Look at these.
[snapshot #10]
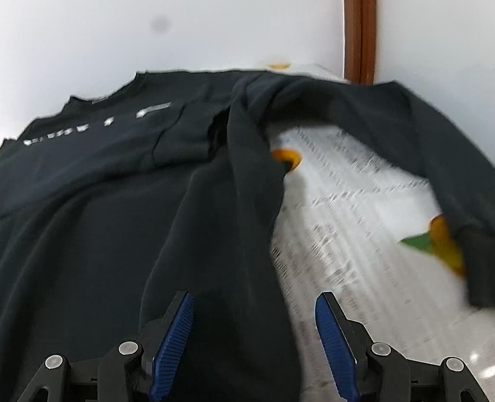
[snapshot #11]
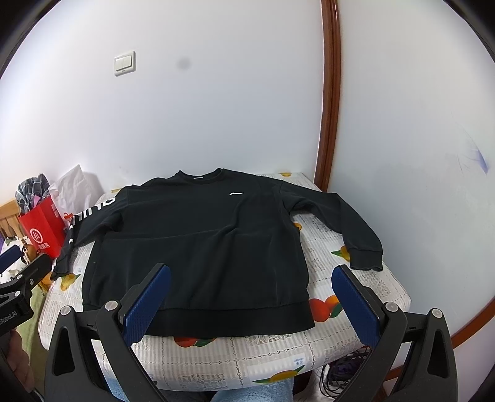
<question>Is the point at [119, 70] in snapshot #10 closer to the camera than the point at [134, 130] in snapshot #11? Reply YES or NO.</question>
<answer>YES</answer>
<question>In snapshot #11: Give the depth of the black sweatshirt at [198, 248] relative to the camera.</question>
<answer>Roughly 40.6 cm</answer>
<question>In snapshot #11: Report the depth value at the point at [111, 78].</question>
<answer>Roughly 47.1 cm</answer>
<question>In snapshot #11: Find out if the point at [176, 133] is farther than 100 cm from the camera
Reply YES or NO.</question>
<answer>NO</answer>
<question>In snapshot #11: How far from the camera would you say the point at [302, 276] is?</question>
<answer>Roughly 35.1 cm</answer>
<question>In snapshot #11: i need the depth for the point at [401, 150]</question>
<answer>Roughly 40.4 cm</answer>
